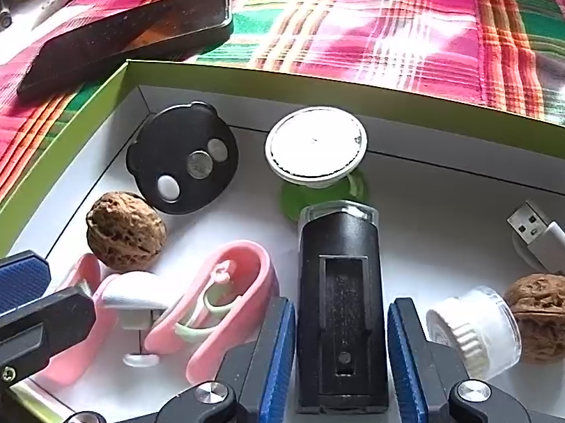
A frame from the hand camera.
Of the white round ribbed cap at [477, 321] and the pink clip at [233, 290], the more distant from the viewpoint is the pink clip.
